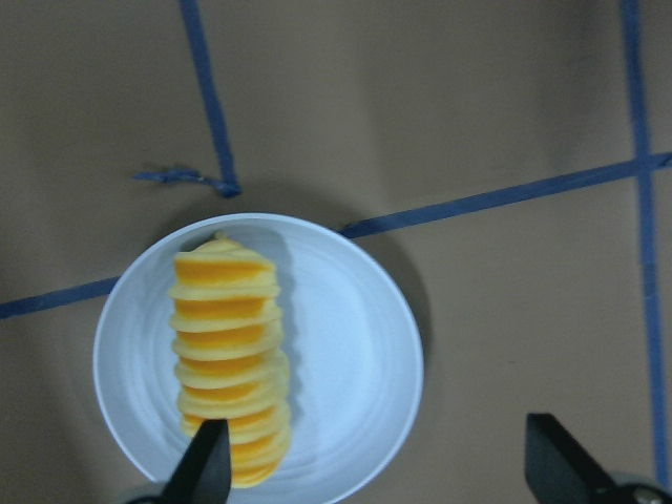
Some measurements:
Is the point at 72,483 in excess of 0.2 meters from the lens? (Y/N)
Y
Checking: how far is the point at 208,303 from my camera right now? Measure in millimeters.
267 millimeters
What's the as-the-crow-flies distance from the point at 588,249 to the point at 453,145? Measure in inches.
4.3 inches
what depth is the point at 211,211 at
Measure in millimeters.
302 millimeters
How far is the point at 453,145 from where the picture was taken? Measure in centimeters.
29.2 centimeters
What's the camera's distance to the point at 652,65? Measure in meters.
0.281 meters
